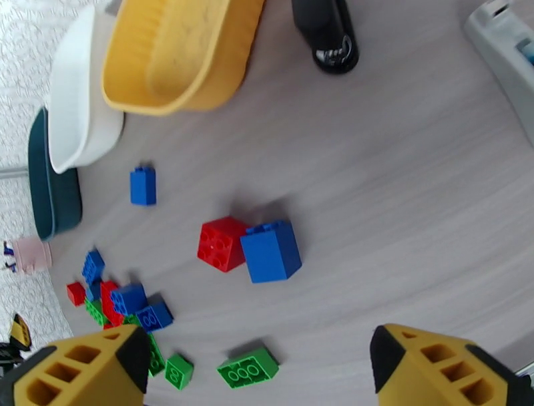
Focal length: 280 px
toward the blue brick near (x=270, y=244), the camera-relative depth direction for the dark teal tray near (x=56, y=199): closer
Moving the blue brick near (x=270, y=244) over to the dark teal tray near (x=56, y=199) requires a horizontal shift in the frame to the left.
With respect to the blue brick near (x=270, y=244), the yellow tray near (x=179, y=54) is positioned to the left in the frame.
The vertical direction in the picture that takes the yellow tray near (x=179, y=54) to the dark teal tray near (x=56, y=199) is down.
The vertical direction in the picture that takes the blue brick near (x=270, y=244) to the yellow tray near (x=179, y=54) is up.
